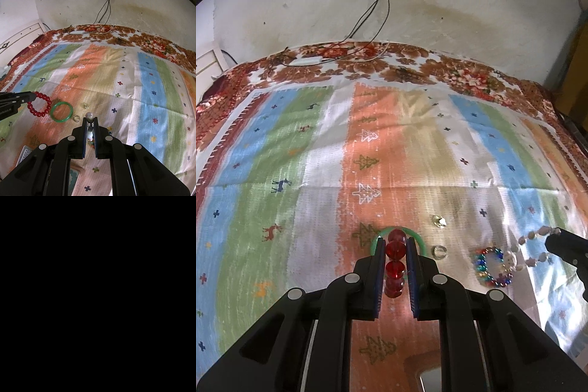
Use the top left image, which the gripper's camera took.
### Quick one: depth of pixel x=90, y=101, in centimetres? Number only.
29.6

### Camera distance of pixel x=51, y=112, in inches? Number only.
10.6

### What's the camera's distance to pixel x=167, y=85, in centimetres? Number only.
34.1

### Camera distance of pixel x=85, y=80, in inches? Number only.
13.8

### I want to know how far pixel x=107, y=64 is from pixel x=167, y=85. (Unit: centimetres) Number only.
30.6

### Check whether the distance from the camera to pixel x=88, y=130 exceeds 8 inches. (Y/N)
N

